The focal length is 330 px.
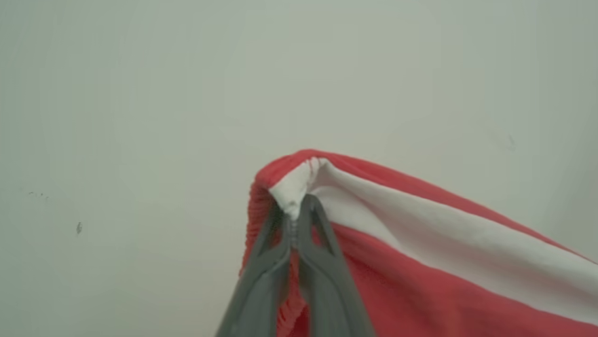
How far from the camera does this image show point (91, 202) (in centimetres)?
27.9

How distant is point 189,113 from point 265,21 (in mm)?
127

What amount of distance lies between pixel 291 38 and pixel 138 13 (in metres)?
0.151

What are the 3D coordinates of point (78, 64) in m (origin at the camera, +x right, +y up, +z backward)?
(-0.179, 0.084, -0.267)

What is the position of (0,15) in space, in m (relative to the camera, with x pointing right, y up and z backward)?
(-0.224, 0.115, -0.242)

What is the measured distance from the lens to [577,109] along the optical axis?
0.528m

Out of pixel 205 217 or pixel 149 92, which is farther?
pixel 205 217

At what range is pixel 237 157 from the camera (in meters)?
0.329

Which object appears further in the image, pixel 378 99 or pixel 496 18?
pixel 496 18

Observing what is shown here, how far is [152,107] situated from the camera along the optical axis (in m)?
0.294

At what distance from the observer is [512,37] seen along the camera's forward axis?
1.591ft

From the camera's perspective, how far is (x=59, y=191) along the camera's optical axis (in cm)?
26.8

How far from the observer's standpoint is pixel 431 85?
1.494ft

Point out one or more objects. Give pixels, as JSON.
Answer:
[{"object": "garment", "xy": [465, 318]}]

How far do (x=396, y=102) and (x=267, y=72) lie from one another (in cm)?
18.2

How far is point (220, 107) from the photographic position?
32.0 cm

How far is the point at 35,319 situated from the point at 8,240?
7.5cm
